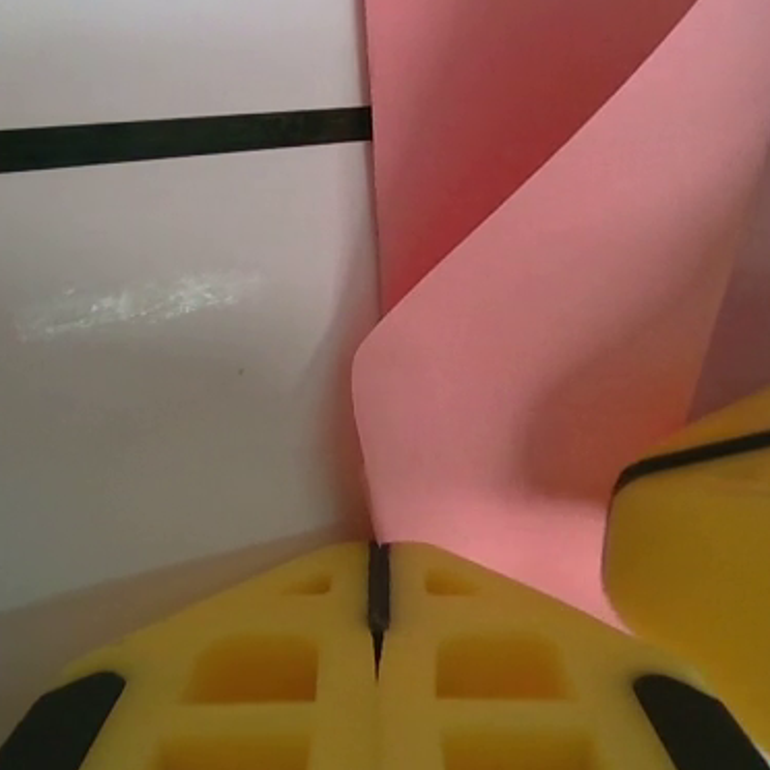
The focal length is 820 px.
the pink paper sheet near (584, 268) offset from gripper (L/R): right: 27 millimetres
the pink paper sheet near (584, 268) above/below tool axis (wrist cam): up: 26 millimetres
